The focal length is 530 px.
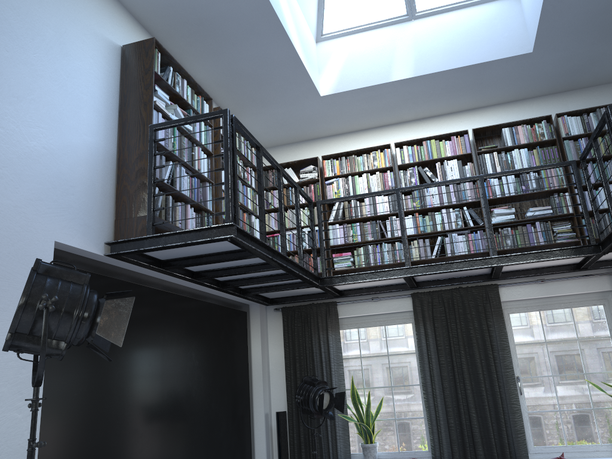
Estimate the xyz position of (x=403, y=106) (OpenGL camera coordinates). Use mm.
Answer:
(1151, 1204, -6275)

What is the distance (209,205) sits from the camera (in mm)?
4696

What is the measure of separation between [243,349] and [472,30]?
426cm

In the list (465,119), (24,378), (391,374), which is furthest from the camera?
(465,119)

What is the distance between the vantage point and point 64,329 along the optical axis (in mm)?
2099

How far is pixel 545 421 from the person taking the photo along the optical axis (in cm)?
546

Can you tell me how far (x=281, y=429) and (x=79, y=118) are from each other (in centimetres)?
396

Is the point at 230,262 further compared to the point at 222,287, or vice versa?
the point at 222,287

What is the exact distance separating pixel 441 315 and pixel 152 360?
124 inches

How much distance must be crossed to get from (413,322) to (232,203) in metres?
3.39

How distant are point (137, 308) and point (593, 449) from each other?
461 cm

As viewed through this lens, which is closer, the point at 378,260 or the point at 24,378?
the point at 24,378

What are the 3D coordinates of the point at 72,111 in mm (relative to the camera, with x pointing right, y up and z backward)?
(-1541, 638, -3489)

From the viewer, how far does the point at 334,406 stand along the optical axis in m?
5.29

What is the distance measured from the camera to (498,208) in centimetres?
580

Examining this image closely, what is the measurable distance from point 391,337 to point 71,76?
4.35m

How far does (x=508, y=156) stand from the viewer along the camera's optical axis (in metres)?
5.92

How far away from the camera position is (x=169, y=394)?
14.2ft

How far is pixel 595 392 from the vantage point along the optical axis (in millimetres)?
5409

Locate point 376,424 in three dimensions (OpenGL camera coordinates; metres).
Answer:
(0.79, -2.41, -5.91)

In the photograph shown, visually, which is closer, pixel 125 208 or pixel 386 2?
pixel 125 208

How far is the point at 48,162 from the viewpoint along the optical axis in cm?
321

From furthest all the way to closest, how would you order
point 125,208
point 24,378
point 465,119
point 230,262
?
1. point 465,119
2. point 230,262
3. point 125,208
4. point 24,378
